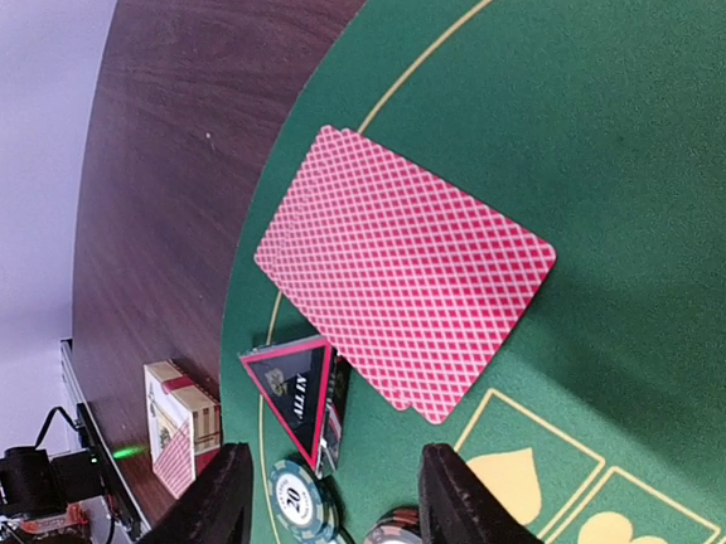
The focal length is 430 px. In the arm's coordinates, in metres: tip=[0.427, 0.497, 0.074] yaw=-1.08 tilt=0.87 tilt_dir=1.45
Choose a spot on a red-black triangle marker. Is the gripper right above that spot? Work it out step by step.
Red-black triangle marker: at (295, 393)
Where the gripper would land: (427, 419)
Offset right in the picture ~ -0.061 m
Offset up in the picture ~ -0.004 m
Picture right, in the arm's axes = (cos(yaw), sin(yaw)) = (cos(-1.08), sin(-1.08)) = (0.471, -0.882)
Picture up, in the arm's axes = (-sin(yaw), cos(yaw)) = (0.882, 0.471)
Move = offset right * picture right + offset up * picture up = -0.061 * (0.471, -0.882) + (-0.004) * (0.882, 0.471) = (-0.032, 0.052) m
Goal = tip + move = (0.427, 0.497) + (-0.032, 0.052) = (0.395, 0.549) m
Distance to move = sqrt((-0.032)**2 + 0.052**2) = 0.061 m
Lined up (within 0.02 m)? 0.061 >= 0.02, so no
